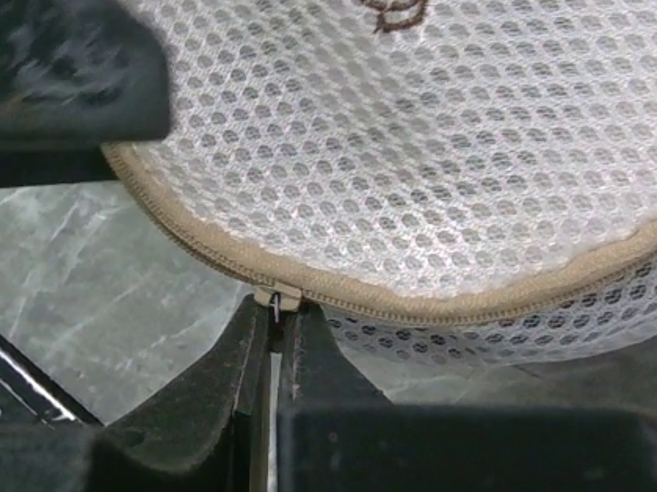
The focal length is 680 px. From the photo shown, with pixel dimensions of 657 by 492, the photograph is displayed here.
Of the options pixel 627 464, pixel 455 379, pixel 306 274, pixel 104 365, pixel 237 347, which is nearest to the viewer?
pixel 627 464

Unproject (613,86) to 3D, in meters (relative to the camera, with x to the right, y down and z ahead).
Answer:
(0.053, -0.030, 0.127)

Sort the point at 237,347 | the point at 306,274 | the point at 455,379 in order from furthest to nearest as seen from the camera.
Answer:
the point at 455,379 > the point at 306,274 > the point at 237,347

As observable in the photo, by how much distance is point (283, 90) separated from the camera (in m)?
0.139

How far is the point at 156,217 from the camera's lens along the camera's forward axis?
140mm

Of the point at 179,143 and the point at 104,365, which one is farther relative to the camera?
the point at 104,365

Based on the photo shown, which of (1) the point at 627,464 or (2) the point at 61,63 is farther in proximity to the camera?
(2) the point at 61,63

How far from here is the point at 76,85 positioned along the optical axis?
0.076 metres

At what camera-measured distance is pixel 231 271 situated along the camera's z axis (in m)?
0.135

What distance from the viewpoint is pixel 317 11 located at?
0.138 metres

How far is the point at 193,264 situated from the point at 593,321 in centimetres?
15.9

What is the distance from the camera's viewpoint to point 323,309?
5.26 inches

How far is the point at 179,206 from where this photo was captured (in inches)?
5.45

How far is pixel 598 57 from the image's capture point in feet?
0.418

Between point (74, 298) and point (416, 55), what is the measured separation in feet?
0.621

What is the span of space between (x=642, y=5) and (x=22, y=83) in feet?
0.357

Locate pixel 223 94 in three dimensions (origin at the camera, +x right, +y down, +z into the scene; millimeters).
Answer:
(-22, -32, 141)

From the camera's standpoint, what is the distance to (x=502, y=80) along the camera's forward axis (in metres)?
0.130

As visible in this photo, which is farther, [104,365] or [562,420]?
[104,365]

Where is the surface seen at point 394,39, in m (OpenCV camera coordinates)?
(0.013, -0.041, 0.135)

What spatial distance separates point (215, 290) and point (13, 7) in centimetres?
18.6

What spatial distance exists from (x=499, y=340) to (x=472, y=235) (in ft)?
0.087

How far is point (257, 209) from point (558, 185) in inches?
2.29
